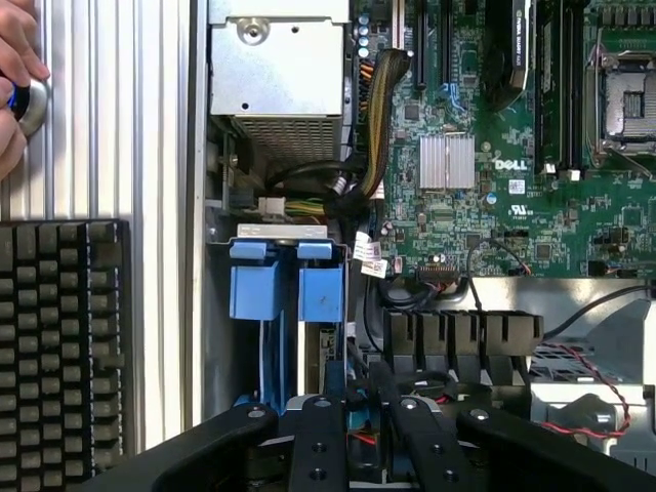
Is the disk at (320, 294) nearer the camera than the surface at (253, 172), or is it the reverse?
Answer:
the disk at (320, 294)
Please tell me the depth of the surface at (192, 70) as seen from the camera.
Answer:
188 millimetres
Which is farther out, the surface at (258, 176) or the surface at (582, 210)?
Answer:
the surface at (582, 210)
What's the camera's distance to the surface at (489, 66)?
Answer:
306 millimetres
